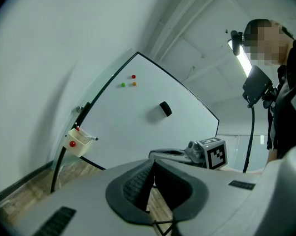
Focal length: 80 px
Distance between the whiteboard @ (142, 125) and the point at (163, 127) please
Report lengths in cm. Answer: 15.7 cm.
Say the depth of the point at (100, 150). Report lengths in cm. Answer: 45.5 cm.
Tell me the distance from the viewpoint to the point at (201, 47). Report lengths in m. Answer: 1.556 m.
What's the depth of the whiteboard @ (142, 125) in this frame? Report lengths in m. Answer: 0.552 m.
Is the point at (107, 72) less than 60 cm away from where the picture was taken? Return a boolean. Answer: False
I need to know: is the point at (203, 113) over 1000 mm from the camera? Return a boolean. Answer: False
